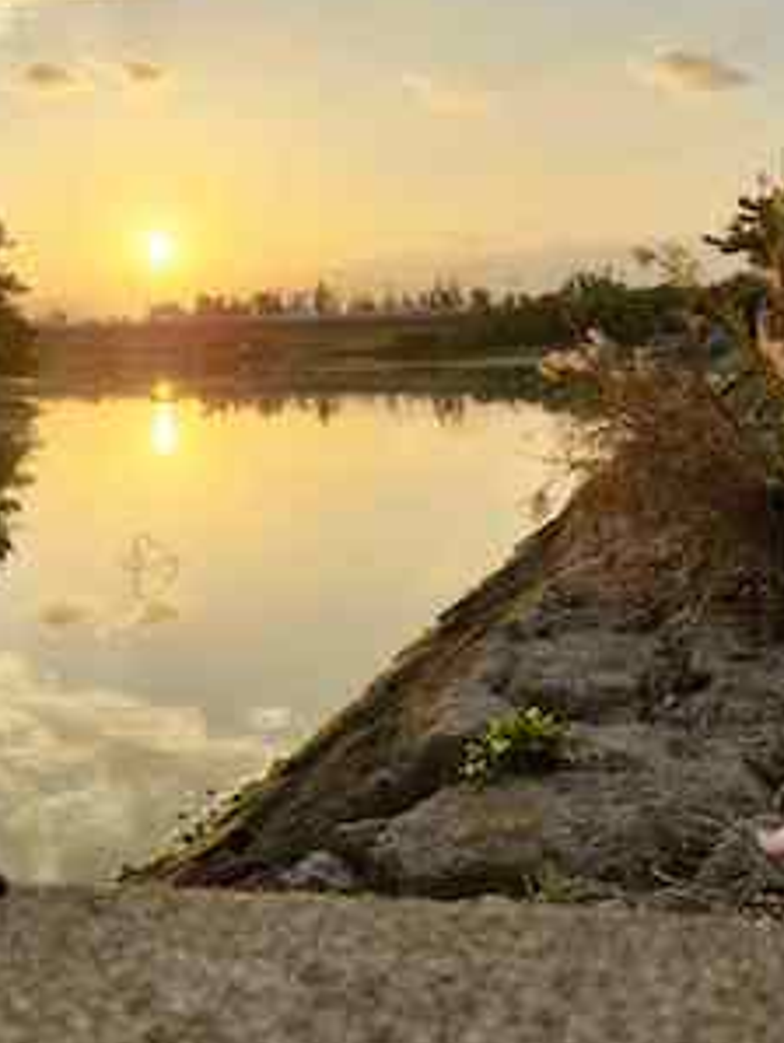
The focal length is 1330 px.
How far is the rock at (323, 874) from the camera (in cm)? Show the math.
Opposite edges: (278, 878), (358, 879)
Physical span ≈ 28.7 cm
Span in pixels = √((358 - 278)² + (879 - 878)²) = 80 px
Distance from the camera = focal length · physical span / span in pixels = 1330 · 28.7 / 80 = 477.1 cm
